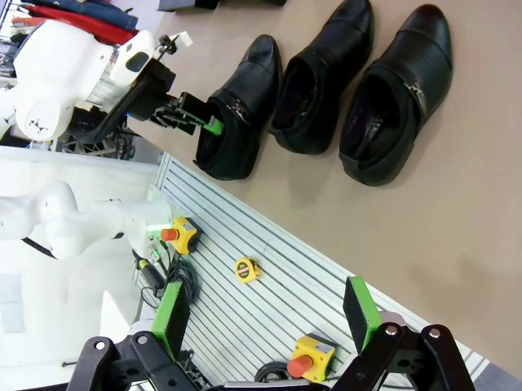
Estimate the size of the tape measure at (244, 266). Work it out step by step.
Physical size ~ 5.8 cm
Endpoints: (240, 258), (251, 280)
Size in the image = sqrt((251 - 240)**2 + (280 - 258)**2) = 25 px
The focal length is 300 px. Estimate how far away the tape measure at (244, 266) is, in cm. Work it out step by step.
Distance from the camera = focal length * physical size / size in the image = 300 * 5.8 / 25 = 69.6 cm
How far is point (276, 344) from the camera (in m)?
0.642
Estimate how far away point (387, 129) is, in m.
0.343
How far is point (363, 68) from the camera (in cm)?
39.3
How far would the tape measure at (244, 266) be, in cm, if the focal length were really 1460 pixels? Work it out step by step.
Distance from the camera = focal length * physical size / size in the image = 1460 * 5.8 / 25 = 338.7 cm
